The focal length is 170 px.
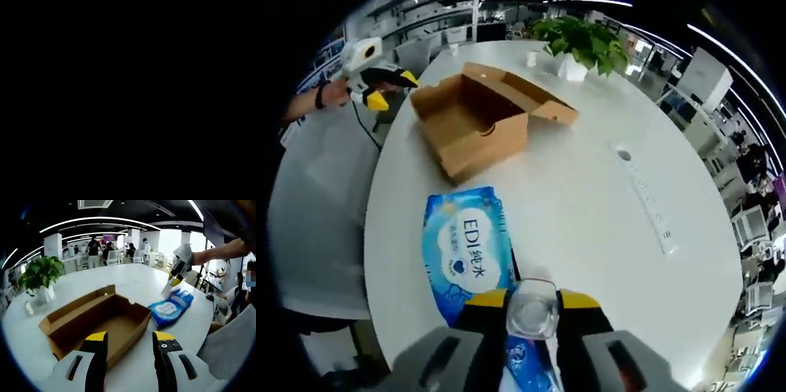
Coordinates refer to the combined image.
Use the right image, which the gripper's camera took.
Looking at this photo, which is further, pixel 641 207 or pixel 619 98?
pixel 619 98

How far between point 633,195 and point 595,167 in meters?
0.099

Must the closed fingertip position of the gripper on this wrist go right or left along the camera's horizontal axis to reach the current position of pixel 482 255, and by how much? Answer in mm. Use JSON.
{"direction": "left", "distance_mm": 71}

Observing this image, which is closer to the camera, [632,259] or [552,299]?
[552,299]

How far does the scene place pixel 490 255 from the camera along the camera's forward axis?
0.659ft

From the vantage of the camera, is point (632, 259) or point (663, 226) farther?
point (663, 226)

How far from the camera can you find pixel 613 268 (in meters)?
0.244

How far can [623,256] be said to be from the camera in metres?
0.254

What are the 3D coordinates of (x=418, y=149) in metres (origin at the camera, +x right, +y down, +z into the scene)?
(-0.252, -0.134, 0.302)

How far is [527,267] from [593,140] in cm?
32.0

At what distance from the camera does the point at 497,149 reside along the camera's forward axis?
0.886ft

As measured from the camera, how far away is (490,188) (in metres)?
0.235

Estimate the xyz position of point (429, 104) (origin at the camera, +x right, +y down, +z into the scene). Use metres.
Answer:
(-0.270, -0.276, 0.330)

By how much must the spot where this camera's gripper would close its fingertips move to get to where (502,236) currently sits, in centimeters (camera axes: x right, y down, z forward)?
(-4.9, -2.2, 8.6)

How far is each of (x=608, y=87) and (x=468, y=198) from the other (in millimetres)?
767

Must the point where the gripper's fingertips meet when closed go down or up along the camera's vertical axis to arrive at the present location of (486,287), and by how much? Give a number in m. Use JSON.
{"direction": "down", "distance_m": 0.036}

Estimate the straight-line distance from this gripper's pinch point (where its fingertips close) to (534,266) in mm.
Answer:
110

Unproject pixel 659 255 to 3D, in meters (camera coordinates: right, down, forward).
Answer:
(0.248, 0.089, 0.262)

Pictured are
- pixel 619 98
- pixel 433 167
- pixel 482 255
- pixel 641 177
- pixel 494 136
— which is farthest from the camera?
pixel 619 98

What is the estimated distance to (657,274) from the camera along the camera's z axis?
24.5 centimetres

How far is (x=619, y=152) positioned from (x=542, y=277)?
0.337 metres

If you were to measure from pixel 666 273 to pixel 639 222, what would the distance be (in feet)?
0.403

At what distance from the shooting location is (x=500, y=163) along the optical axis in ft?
1.001

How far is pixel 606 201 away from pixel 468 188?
0.247 meters

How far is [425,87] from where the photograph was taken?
0.934ft

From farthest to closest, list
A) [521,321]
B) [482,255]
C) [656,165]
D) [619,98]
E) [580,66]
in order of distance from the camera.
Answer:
[619,98], [580,66], [656,165], [482,255], [521,321]

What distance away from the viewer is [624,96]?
56.3 centimetres
